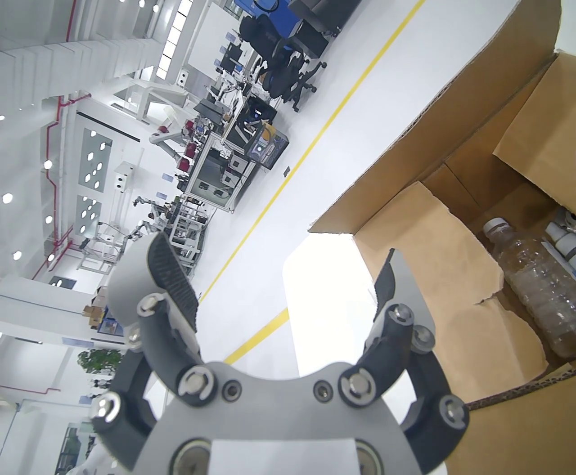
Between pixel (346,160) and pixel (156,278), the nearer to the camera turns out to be pixel (156,278).
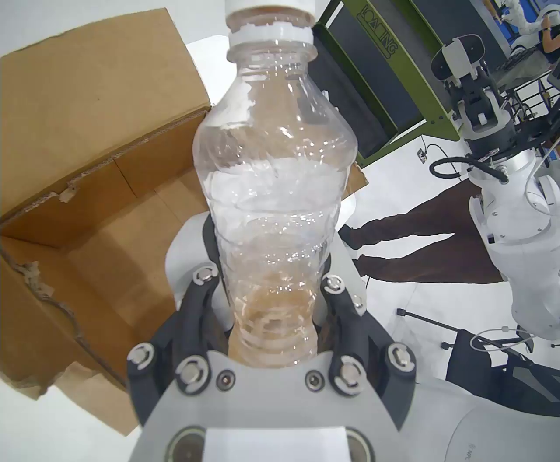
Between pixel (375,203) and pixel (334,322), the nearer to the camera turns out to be pixel (334,322).
